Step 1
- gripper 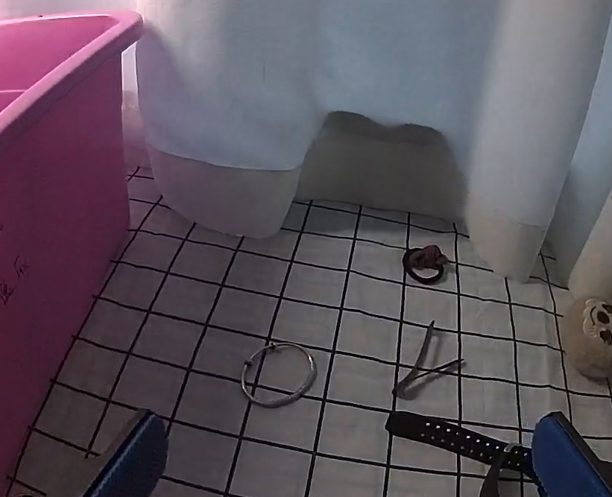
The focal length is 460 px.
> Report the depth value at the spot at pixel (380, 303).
About 14.0 in.
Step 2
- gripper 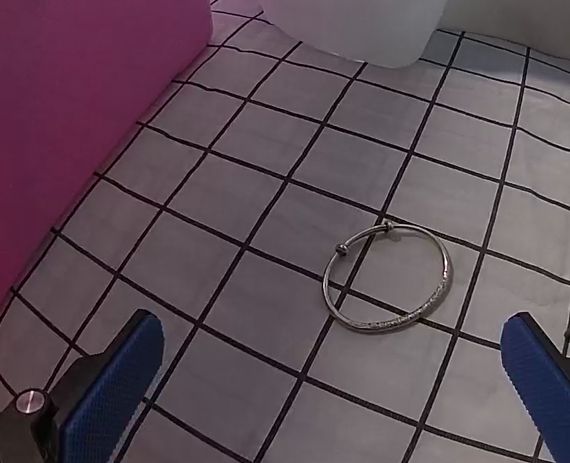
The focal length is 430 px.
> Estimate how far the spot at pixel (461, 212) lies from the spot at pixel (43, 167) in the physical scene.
The distance is about 7.6 in.
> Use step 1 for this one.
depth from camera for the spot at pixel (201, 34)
About 10.8 in from the camera.
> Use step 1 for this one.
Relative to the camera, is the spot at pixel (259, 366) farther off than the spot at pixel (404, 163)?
No.
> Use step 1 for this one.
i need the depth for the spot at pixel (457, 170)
The spot at pixel (457, 170) sits about 15.5 in away.
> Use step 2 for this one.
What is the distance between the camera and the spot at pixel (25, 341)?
Depth: 6.7 in.
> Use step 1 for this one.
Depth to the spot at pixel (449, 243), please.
It's about 16.2 in away.
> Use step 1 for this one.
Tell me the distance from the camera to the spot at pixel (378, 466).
It's about 10.3 in away.
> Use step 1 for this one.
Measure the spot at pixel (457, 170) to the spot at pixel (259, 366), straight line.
They're about 9.6 in apart.
